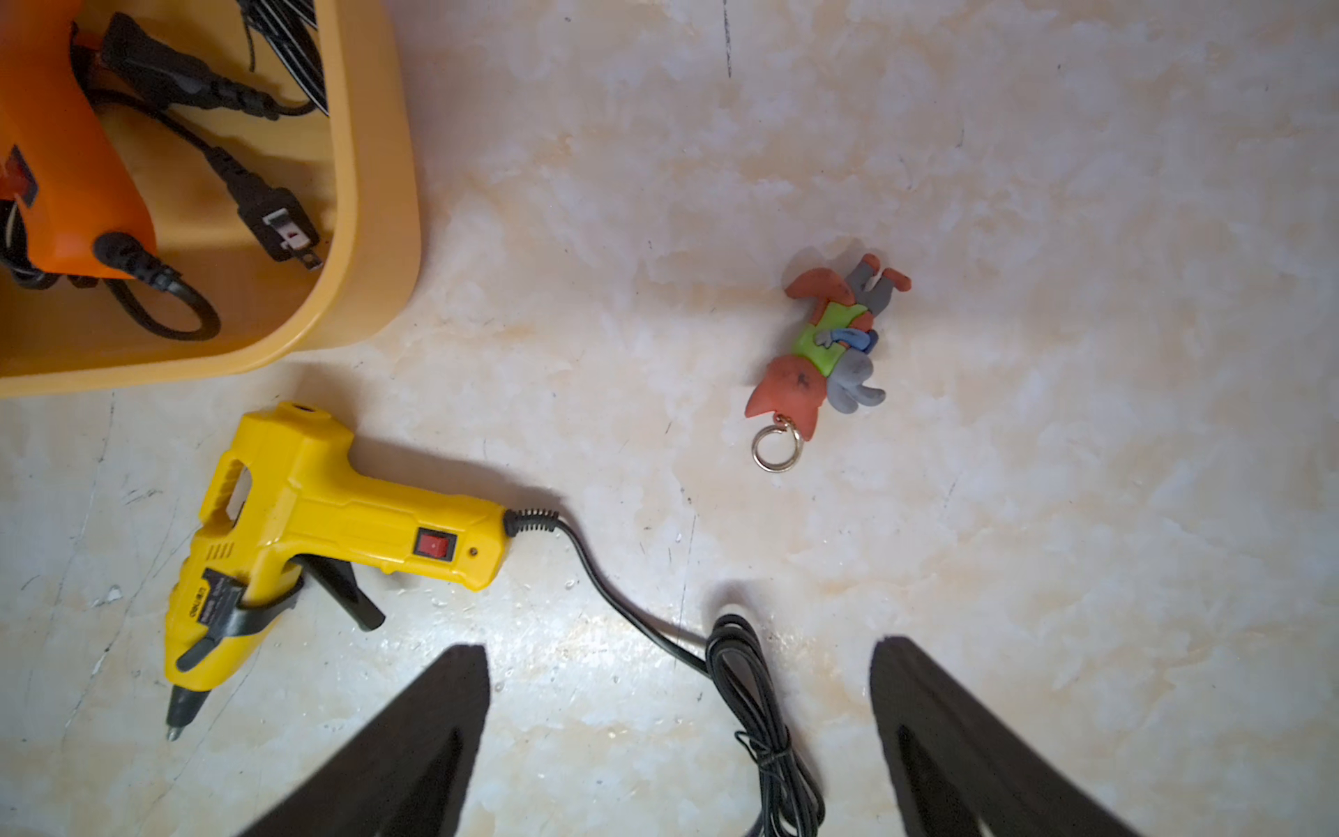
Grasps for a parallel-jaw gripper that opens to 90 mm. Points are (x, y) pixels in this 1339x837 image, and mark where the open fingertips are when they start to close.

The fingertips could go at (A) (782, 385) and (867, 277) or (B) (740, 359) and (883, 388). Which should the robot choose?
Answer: B

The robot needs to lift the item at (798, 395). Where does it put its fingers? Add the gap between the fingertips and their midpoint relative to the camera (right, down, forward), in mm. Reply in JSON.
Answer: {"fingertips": [[758, 288], [883, 407]], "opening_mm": 75, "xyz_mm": [66, -27, 208]}

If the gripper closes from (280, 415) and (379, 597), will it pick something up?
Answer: No

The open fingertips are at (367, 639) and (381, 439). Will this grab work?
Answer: Yes

